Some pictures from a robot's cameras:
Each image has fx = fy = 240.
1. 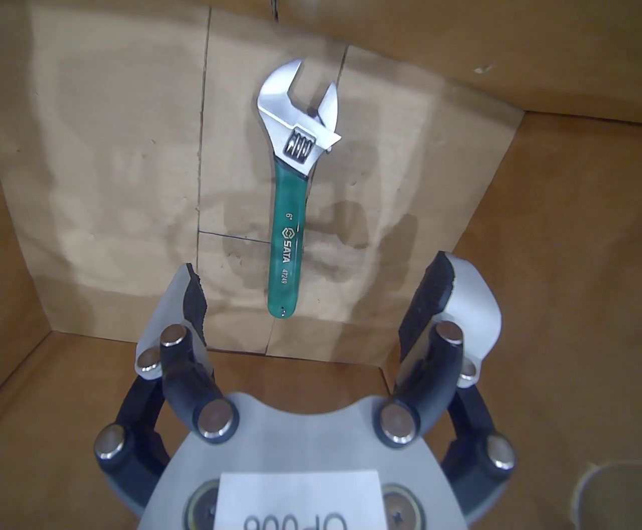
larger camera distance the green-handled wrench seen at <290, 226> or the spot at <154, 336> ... The green-handled wrench seen at <290, 226>
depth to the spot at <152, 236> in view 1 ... 5.9 inches
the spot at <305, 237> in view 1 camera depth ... 6.3 inches
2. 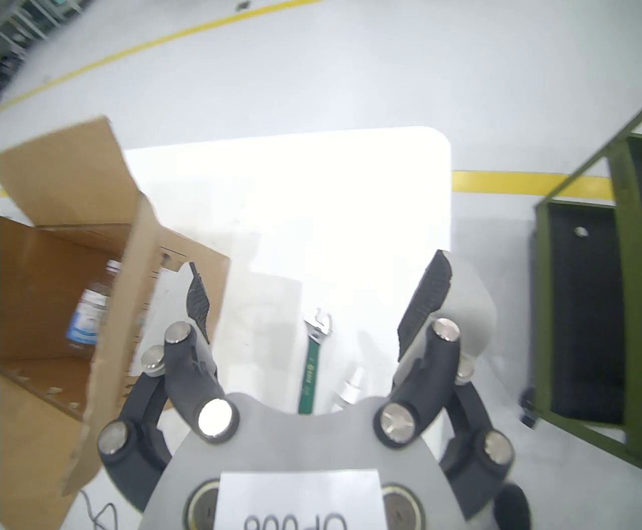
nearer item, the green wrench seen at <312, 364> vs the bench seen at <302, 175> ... The green wrench
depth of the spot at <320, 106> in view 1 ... 4.7 inches
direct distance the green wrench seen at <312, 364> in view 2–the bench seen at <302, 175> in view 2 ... 12.6 inches
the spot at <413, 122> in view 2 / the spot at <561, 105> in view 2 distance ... 26.7 inches
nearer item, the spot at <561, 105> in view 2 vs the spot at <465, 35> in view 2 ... The spot at <561, 105> in view 2
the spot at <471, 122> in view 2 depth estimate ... 41.5 inches
